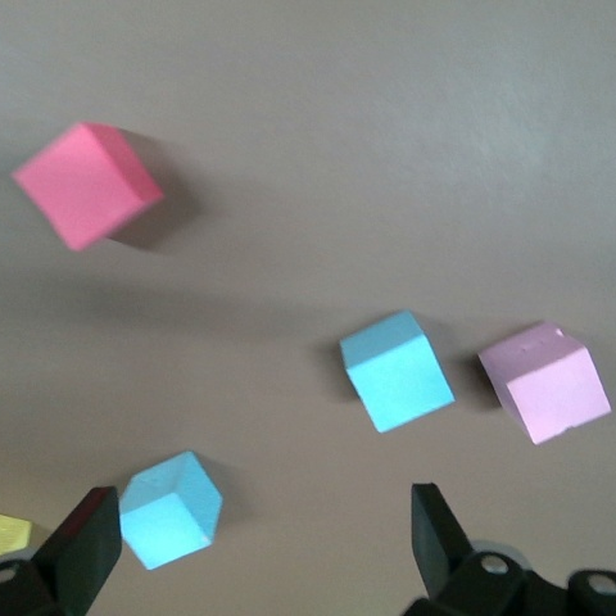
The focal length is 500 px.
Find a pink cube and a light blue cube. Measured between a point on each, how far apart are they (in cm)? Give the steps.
Pink cube: at (543, 384), depth ~ 35.7 cm
Light blue cube: at (397, 368), depth ~ 35.5 cm
Offset in the image plane ~ 10.7 cm
Depth offset = 35.7 - 35.5 = 0.2 cm
Straight-line distance = sqrt(offset in the image plane**2 + depth offset**2) = sqrt(10.7**2 + 0.2**2) = 10.7 cm
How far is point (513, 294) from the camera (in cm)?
39.8
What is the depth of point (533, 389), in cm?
35.8
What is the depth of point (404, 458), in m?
0.45
